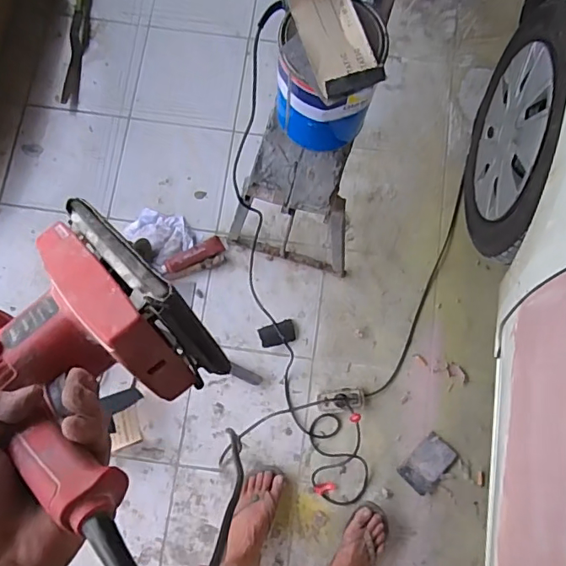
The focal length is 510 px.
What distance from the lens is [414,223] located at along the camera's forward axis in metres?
1.49

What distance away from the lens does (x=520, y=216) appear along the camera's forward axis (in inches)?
42.93

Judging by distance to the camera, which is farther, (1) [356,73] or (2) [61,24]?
(2) [61,24]

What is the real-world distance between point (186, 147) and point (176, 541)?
108.7cm

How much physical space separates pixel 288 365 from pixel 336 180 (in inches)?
22.60

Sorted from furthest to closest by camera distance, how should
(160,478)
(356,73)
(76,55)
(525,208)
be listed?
(76,55), (160,478), (525,208), (356,73)

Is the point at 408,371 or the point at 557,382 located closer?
the point at 557,382

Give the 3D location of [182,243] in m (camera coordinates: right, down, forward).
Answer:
(-0.282, -0.111, 1.423)

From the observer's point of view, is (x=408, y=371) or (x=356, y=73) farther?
(x=408, y=371)

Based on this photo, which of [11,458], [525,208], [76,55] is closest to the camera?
[11,458]

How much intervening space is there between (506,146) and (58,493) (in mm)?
1225

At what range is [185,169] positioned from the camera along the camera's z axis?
150.3 centimetres

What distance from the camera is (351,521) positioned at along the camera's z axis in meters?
1.23

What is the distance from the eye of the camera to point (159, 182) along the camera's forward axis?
1486 mm

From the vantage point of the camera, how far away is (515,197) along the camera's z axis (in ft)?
3.70

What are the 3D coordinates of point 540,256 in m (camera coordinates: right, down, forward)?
(0.451, -0.046, 0.888)

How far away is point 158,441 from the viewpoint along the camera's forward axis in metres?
1.33

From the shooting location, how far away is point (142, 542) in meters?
1.28

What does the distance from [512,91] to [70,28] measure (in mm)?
1276

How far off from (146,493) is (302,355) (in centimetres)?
53.7

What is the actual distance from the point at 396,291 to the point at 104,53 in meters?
1.14

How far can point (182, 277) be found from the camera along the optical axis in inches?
55.35

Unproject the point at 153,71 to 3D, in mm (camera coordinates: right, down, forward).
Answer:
(-402, -654, 1560)
